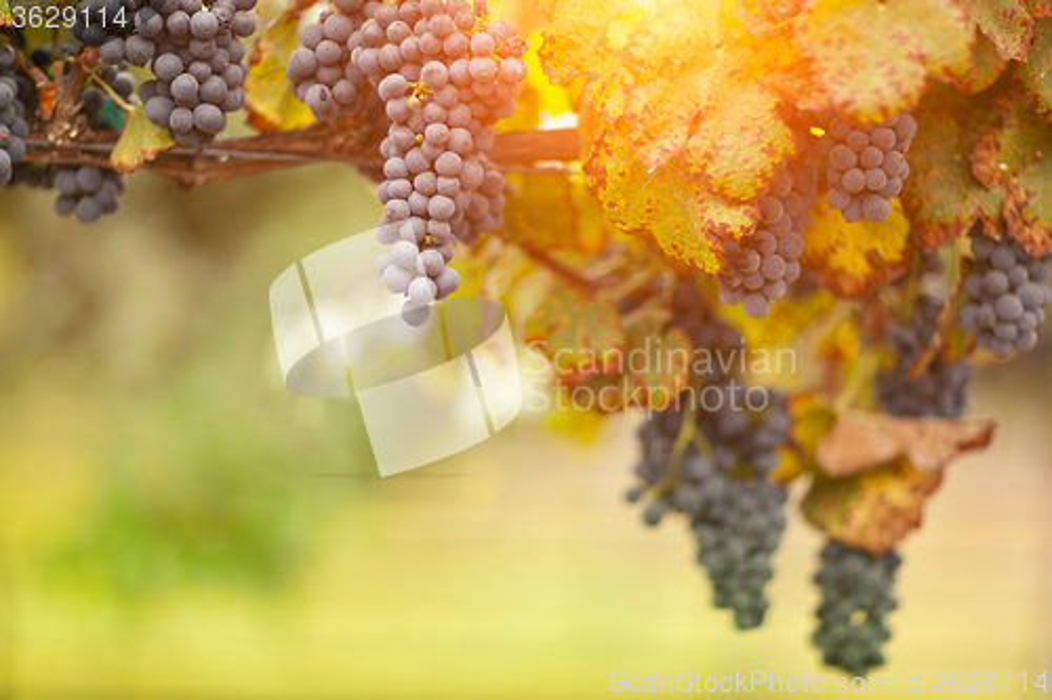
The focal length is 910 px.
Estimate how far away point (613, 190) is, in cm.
40.1
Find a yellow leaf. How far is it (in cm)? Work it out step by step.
Pixel: (274, 80)
Opposite edges: (272, 129), (282, 13)
Span in pixels = sqrt((282 - 272)**2 + (129 - 13)**2) = 116 px
Actual span ~ 6.2 cm
Depth = focal length * actual span / span in pixels = 910 * 6.2 / 116 = 48.6 cm
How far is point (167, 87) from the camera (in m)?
0.410
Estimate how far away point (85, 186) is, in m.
0.462
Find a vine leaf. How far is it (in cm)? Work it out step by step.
Pixel: (897, 442)
Opposite edges: (815, 450), (992, 434)
Span in pixels = sqrt((992 - 815)**2 + (450 - 434)**2) = 178 px
Actual span ~ 11.0 cm
Depth = focal length * actual span / span in pixels = 910 * 11.0 / 178 = 56.2 cm
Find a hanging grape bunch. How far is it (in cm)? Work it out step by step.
Pixel: (771, 244)
Opposite edges: (743, 307), (806, 167)
Span in pixels = sqrt((806 - 743)**2 + (307 - 167)**2) = 154 px
Actual span ~ 7.0 cm
Depth = focal length * actual span / span in pixels = 910 * 7.0 / 154 = 41.4 cm
